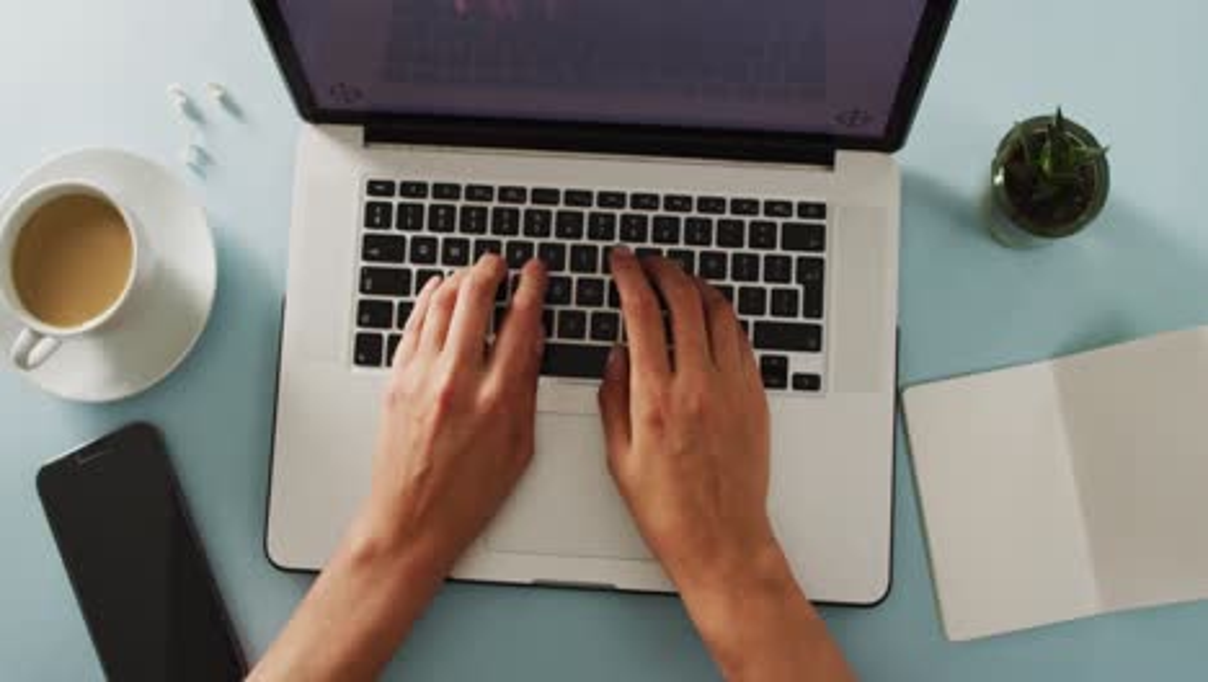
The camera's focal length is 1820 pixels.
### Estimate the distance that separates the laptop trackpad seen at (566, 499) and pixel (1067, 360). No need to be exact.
30cm.

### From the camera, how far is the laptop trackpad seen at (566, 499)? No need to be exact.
103cm.

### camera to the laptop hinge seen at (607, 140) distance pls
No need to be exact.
105cm.

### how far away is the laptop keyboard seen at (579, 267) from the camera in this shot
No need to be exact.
105cm.

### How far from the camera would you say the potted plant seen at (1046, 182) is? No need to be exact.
104cm.

